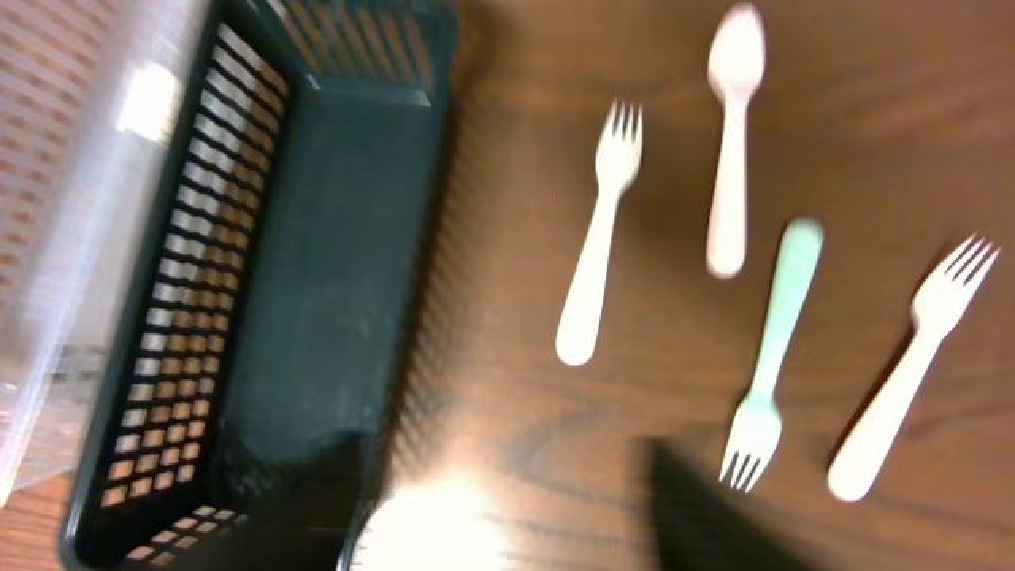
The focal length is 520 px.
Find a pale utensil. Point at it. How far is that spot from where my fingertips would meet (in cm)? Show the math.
Where the fingertips would meet: at (501, 472), depth ≈ 9.5 cm
Pale utensil: at (949, 286), depth ≈ 29.5 cm
Forward = object depth − fingertip depth = 29.5 − 9.5 = 20.0 cm
Right of the fingertips ≈ 25.9 cm
Down from the fingertips ≈ -3.3 cm
Distance = √(forward² + right² + down²) = √(20.0² + 25.9² + (-3.3)²) = 32.9 cm
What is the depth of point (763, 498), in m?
0.288
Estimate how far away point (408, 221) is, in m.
0.317
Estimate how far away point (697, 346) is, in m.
0.301
